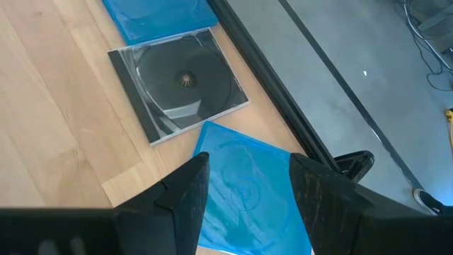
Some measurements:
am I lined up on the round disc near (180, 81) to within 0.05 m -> No
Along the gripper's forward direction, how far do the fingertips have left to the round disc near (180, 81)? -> About 205 mm.
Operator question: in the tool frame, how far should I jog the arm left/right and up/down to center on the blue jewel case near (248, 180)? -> Right: 15 mm, down: 104 mm.
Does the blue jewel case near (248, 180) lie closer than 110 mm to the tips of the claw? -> No
